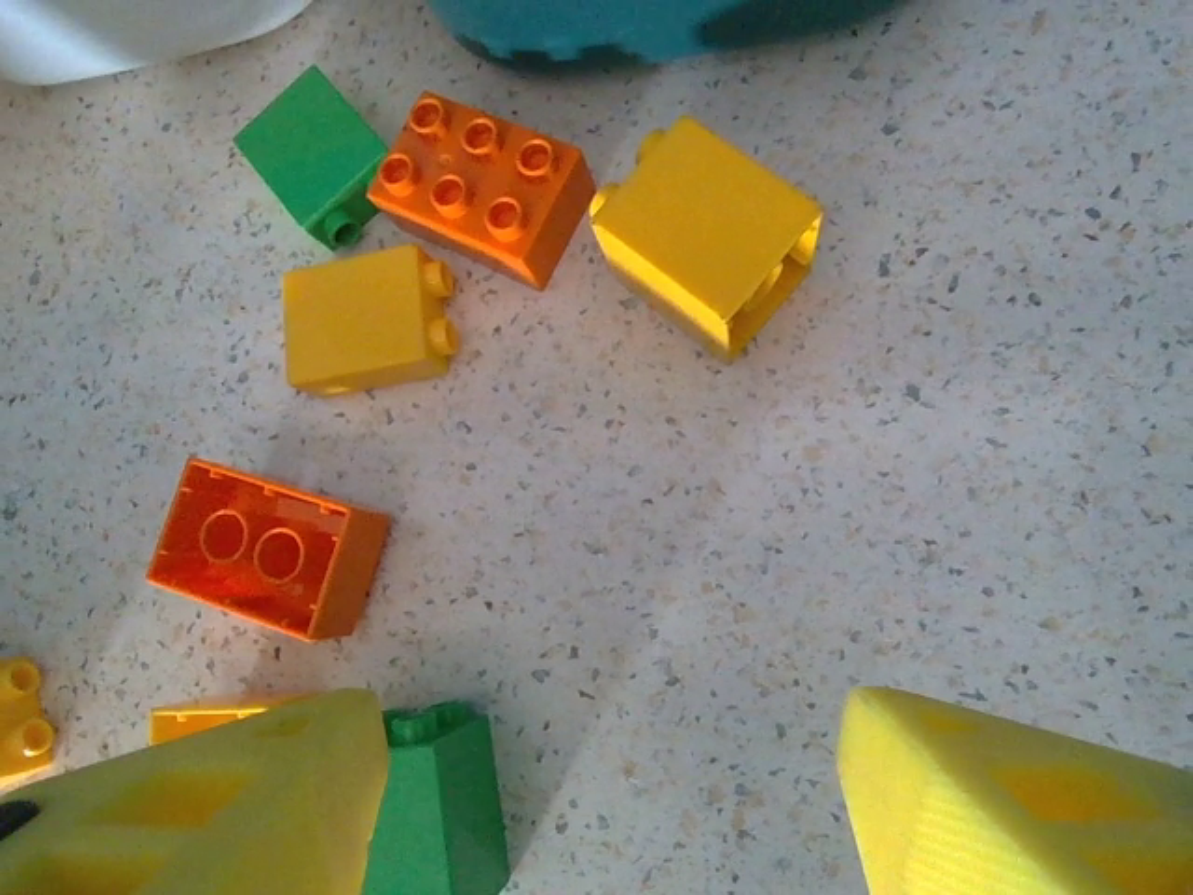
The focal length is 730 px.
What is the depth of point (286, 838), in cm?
6.7
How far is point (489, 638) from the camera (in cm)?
18.0
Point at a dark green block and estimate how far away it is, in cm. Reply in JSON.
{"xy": [442, 804], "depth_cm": 14.6}
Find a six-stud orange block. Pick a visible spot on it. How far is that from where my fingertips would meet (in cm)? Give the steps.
Where the fingertips would meet: at (610, 726), depth ~ 9.3 cm
Six-stud orange block: at (481, 187), depth ~ 17.8 cm
Ahead = object depth - fingertip depth = 17.8 - 9.3 = 8.5 cm
Right of the fingertips ~ -3.0 cm
Down from the fingertips ~ -10.0 cm
Distance = sqrt(ahead**2 + right**2 + down**2) = sqrt(8.5**2 + (-3.0)**2 + (-10.0)**2) = 13.5 cm
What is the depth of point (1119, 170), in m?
0.168
